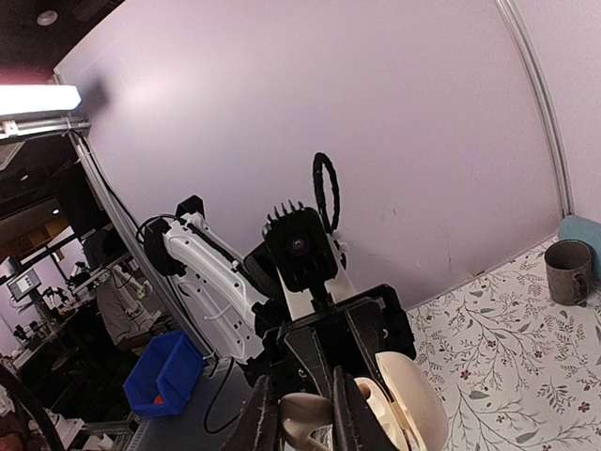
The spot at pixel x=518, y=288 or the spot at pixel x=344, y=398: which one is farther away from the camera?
The spot at pixel x=518, y=288
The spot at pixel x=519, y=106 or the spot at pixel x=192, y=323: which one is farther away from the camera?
The spot at pixel x=192, y=323
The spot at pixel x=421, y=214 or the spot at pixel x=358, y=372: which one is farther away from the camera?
The spot at pixel x=421, y=214
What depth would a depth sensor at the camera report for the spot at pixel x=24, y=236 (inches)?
131.0 inches
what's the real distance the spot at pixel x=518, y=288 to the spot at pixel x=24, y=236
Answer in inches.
202.5 inches
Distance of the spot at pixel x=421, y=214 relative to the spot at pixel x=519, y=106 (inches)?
13.8 inches
